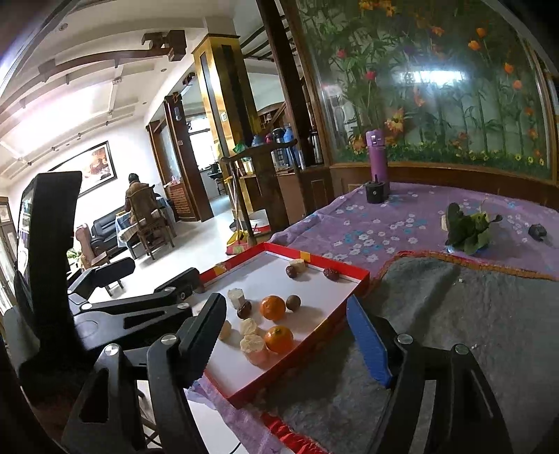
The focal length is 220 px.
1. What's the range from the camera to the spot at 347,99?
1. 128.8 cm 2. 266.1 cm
1
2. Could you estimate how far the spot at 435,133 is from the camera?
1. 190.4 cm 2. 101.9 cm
2
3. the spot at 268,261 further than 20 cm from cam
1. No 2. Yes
2
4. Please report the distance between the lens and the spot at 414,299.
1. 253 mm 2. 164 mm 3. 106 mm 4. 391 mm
1
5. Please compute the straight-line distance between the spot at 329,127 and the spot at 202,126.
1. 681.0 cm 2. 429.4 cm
2
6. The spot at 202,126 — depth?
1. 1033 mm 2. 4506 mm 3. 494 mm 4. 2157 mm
2
